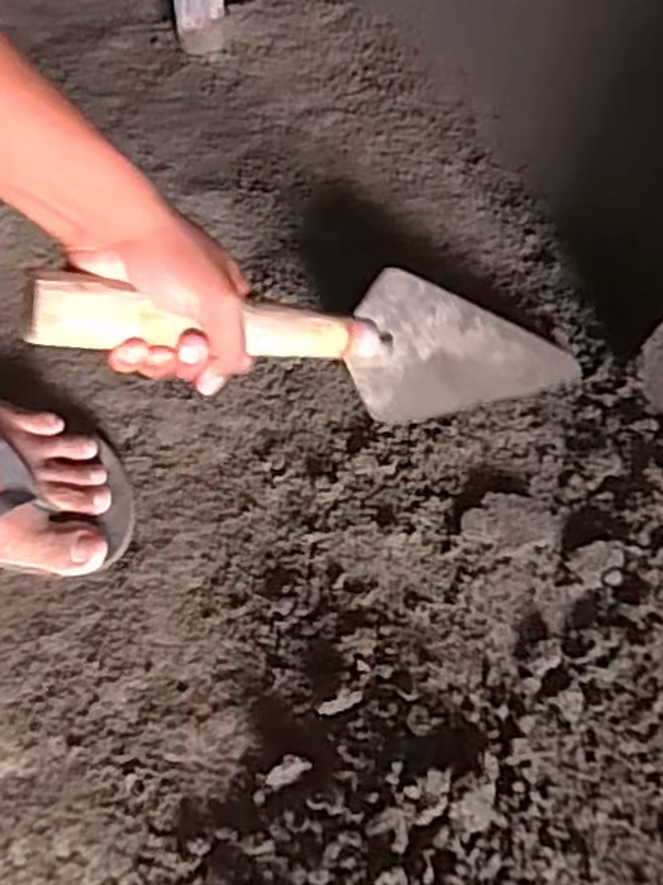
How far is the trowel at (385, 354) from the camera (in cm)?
54.0
